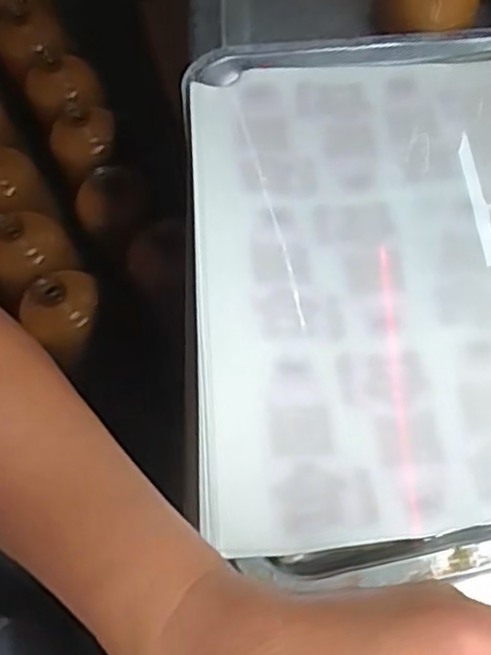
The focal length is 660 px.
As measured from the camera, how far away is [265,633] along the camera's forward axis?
193 millimetres

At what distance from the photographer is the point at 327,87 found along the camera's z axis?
0.448m

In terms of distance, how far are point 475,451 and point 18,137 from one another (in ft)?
2.124

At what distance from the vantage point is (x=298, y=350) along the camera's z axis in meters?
0.353

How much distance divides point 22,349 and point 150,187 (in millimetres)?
441

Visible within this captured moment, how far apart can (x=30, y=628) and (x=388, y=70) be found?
1.291 feet

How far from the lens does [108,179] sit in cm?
73.3

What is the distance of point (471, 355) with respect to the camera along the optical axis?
0.347 m

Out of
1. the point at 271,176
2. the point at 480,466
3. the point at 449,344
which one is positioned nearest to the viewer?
the point at 480,466

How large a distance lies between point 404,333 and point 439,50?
224mm

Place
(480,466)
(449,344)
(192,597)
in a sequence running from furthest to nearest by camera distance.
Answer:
1. (449,344)
2. (480,466)
3. (192,597)

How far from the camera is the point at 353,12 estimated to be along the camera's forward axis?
500 millimetres

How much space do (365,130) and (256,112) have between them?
2.88 inches

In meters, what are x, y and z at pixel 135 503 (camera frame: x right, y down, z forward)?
(-0.036, 0.060, 0.244)

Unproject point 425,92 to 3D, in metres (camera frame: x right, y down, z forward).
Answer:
(0.128, -0.166, 0.446)

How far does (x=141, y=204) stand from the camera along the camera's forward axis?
0.708 m

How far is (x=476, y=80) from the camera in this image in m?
0.438

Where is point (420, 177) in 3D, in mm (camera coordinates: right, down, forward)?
(113, -97, 410)

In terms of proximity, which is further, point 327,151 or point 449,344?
point 327,151

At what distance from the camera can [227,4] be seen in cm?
50.8

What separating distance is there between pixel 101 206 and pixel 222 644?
1.941ft

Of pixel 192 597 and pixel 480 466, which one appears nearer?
pixel 192 597
